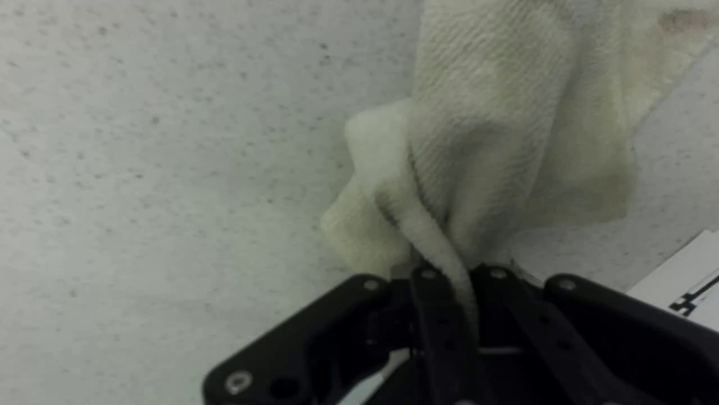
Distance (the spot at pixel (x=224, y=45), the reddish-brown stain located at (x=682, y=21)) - 6 inches.
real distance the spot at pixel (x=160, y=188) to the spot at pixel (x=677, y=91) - 9 inches.
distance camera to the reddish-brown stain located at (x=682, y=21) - 6 inches.
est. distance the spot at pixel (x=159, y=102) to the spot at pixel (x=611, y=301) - 7 inches.
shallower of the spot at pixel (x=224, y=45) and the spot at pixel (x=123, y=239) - The spot at pixel (x=224, y=45).
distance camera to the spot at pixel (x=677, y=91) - 7 inches.
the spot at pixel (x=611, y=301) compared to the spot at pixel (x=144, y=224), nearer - The spot at pixel (x=611, y=301).
